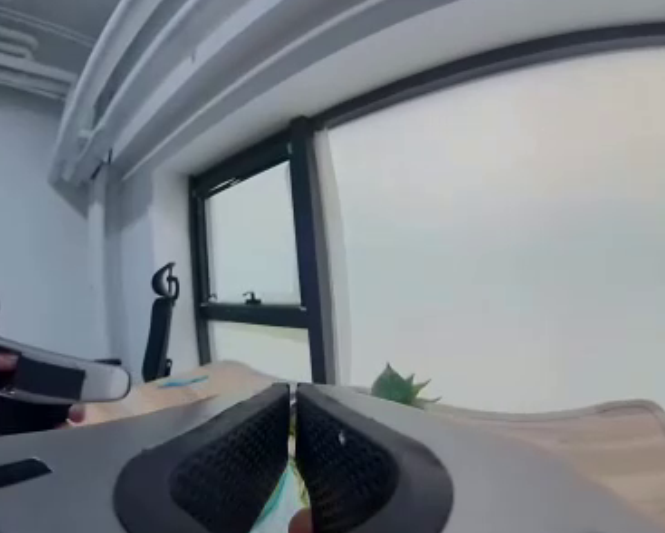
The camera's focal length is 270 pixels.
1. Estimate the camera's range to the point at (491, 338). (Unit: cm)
It's roughly 88.9 cm from the lens.
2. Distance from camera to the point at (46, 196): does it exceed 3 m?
No
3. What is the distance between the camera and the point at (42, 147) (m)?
The point at (42, 147) sits about 1.345 m away.
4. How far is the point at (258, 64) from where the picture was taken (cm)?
93.2 cm.
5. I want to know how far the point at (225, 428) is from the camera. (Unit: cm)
Roughly 7.3 cm.
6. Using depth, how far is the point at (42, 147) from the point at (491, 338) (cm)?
Best guess: 310.8 cm.
